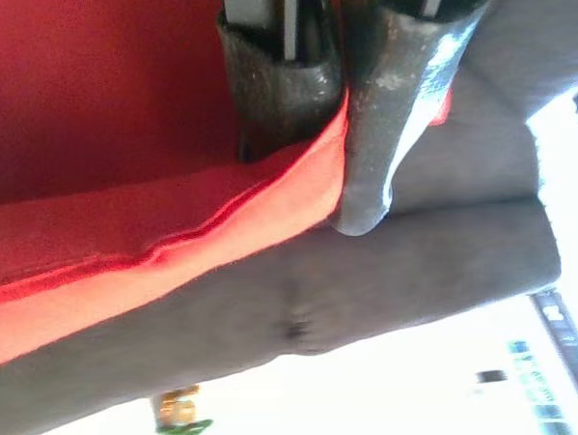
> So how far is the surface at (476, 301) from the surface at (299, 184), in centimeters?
86.3 cm
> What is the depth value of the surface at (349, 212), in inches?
3.1 in
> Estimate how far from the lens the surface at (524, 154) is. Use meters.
0.868 m
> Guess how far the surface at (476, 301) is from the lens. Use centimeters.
80.6 cm
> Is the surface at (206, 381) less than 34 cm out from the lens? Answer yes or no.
No
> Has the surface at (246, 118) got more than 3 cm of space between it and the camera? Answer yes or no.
Yes
